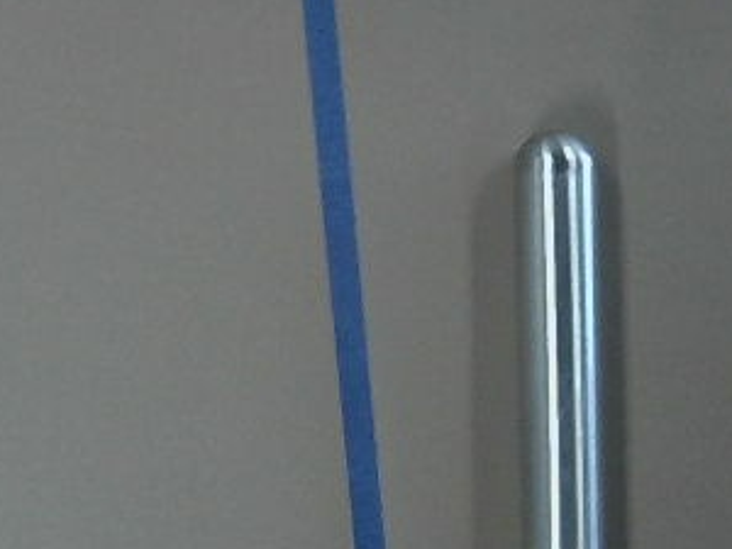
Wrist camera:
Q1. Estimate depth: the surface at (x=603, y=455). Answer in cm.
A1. 36.0 centimetres

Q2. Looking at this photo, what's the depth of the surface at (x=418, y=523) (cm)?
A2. 35.9 centimetres

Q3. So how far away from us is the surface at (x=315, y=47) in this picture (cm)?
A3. 34.2 centimetres

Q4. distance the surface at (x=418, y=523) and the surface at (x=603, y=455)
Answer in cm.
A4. 6.2 centimetres

